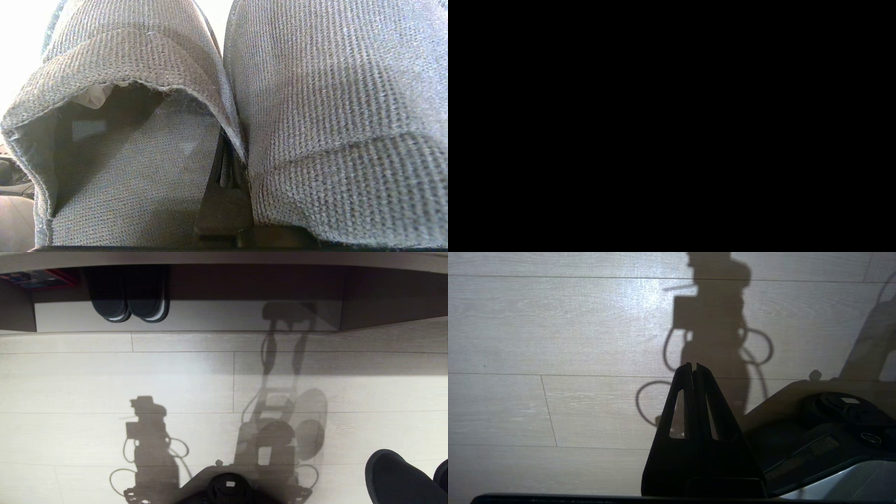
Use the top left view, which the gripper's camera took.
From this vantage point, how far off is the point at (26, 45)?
420 mm.
